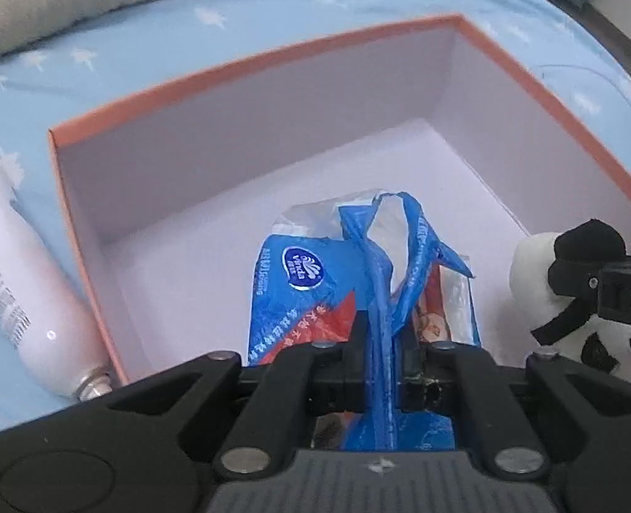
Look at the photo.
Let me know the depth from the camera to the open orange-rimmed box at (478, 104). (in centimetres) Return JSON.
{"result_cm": 34.0}
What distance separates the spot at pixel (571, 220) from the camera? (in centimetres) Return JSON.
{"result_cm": 30.6}
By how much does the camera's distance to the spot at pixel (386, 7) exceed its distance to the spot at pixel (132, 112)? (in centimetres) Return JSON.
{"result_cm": 26.0}
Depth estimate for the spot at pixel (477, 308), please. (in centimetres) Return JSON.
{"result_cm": 32.4}
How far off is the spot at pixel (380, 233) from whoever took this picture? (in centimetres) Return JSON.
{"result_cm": 15.4}
